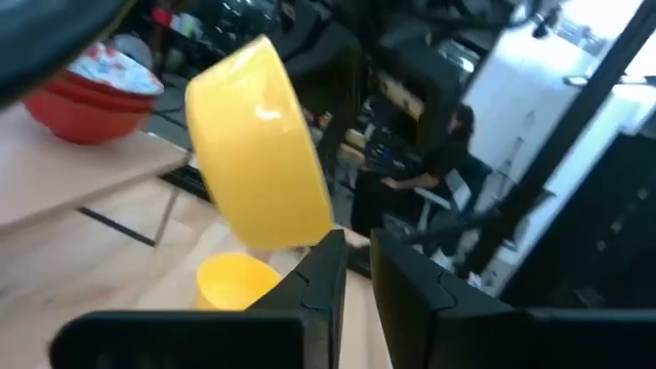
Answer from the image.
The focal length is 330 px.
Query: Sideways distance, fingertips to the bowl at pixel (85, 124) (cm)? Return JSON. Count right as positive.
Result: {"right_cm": -22.8}
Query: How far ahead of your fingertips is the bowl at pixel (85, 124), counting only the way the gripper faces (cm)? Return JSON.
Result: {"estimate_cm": 19.6}
